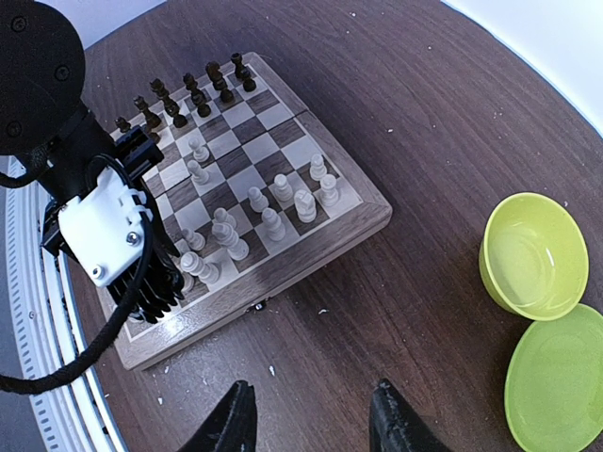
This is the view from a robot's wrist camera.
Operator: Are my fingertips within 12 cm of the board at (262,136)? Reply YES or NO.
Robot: NO
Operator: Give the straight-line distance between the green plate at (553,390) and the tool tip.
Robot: 27.9 cm
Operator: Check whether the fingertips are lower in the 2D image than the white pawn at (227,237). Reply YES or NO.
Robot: YES
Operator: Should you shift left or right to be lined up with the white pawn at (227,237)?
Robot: Left
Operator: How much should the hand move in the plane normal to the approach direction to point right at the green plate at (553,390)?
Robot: 23.1 cm right, then 14.1 cm down
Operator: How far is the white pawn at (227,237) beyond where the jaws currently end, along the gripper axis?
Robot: 16.8 cm
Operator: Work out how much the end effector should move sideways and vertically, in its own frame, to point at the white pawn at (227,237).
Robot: 6.7 cm left, then 2.7 cm down
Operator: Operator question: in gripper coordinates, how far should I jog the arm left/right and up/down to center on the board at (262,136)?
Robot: 4.8 cm left, then 4.2 cm up
